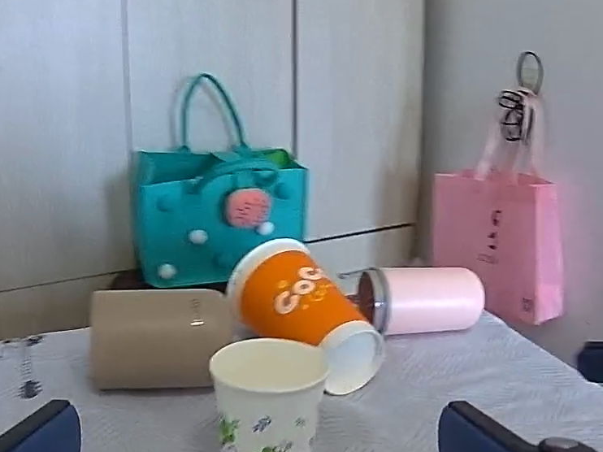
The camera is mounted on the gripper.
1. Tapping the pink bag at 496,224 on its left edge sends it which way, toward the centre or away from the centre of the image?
away from the centre
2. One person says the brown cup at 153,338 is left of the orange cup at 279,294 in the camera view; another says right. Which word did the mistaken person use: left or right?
right
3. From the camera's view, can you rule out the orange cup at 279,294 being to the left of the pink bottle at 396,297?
no
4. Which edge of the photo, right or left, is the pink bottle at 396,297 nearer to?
right
